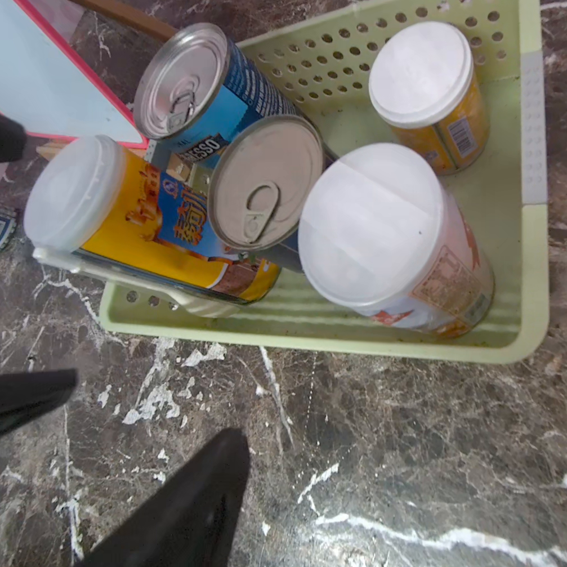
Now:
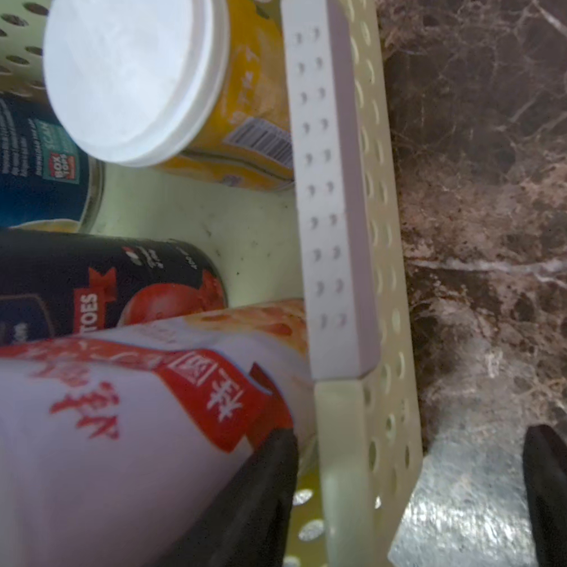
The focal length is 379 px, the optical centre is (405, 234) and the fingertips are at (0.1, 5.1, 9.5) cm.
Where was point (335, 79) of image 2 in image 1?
[544, 88]
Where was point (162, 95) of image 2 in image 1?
[440, 93]
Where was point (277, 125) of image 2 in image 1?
[471, 125]
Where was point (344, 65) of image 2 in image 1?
[543, 85]
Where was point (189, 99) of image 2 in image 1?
[452, 96]
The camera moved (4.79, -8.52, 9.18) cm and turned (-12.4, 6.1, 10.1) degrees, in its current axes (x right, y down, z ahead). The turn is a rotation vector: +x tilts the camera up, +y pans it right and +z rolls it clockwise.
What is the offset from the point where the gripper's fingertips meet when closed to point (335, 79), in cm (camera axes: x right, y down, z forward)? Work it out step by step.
Match in image 1: (544, 88)
Lens distortion: small
Corrected for the turn = (544, 88) rotated by (12.4, -6.1, -10.1) degrees = (476, -31)
Disparity in x = 476 - 335 = 141 px
Pixels from centre = 476 - 405 = 71 px
Depth = (focal length · move right - pixels from centre · move ahead) / disparity = (379 · 4.79 - 71 · 9.18) / 141 = (1815.41 - 651.78) / 141 = 1163.63 / 141 = 8.3 cm
Right of the camera ≈ -1.5 cm
Down from the camera ≈ -3.2 cm
From the fingertips = (right, down, depth) - fingertips = (-1.5, -3.2, 8.3) - (0.1, 5.1, 9.5) = (-1.6, -8.3, -1.2) cm
Would closing now pinch that exact spot? no
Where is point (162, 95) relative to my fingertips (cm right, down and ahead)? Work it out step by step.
Match in image 1: (440, 93)
Lens distortion: small
Corrected for the turn = (440, 93) rotated by (12.4, -6.1, -10.1) degrees = (365, -11)
Disparity in x = 365 - 162 = 203 px
Pixels from centre = 365 - 405 = -40 px
Depth = (focal length · move right - pixels from centre · move ahead) / disparity = (379 · 4.79 - (-40) · 9.18) / 203 = (1815.41 - (-367.2)) / 203 = 2182.61 / 203 = 10.8 cm
Right of the camera ≈ -6.9 cm
Down from the camera ≈ -3.7 cm
From the fingertips = (right, down, depth) - fingertips = (-6.9, -3.7, 10.8) - (0.1, 5.1, 9.5) = (-7.0, -8.8, 1.3) cm
Would closing now pinch that exact spot? no
